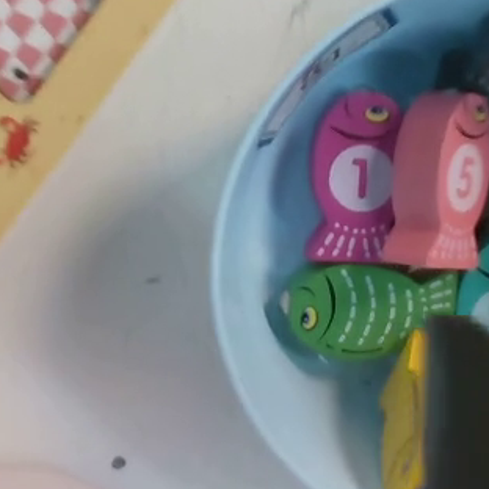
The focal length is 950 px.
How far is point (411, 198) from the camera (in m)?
0.20
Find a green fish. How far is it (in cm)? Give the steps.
Position in the image: (353, 311)
Edges: (284, 312), (453, 312)
Size in pixels = 453 − 284 = 169 px
Physical size ≈ 3.7 cm
Distance from the camera = focal length × physical size / size in pixels = 950 × 3.7 / 169 = 20.8 cm
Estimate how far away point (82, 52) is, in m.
0.22
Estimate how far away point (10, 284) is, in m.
0.23
